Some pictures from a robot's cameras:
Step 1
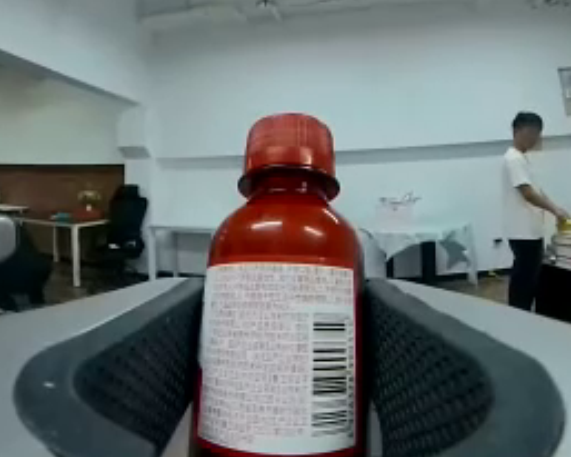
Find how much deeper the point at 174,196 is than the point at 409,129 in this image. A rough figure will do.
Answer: 0.7 metres
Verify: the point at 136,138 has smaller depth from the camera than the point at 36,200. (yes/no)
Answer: yes
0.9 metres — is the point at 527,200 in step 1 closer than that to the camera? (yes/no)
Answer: no
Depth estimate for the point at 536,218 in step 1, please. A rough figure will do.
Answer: 2.2 metres
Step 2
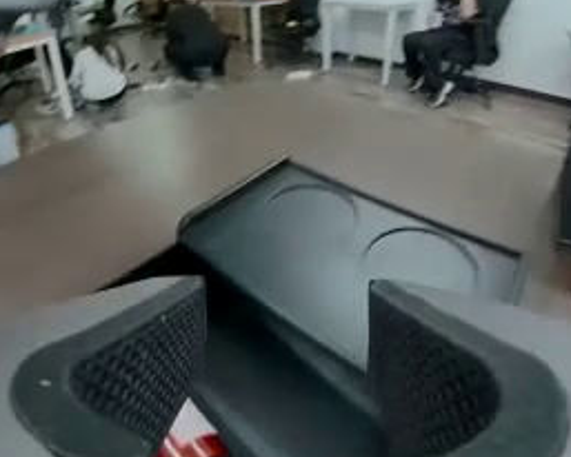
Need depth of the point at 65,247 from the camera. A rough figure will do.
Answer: 0.4 metres
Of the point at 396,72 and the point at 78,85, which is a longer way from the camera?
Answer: the point at 396,72
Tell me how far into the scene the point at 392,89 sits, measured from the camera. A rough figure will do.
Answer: 2.9 metres
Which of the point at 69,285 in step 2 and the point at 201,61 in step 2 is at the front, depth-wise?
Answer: the point at 69,285 in step 2
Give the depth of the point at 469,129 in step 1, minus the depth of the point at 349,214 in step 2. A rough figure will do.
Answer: 3.1 metres
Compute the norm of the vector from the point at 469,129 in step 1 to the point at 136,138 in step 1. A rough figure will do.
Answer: 4.1 metres
